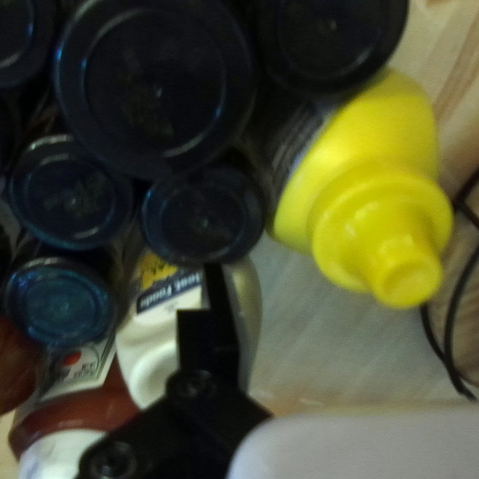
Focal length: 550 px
Q: Say the depth of the yellow squeeze bottle at column 349, row 155. Answer in mm. No need to be exact. Don't use digits.
A: One hundred sixty-two millimetres.
Q: narrower than 23 millimetres, the yellow squeeze bottle at column 349, row 155?
A: No.
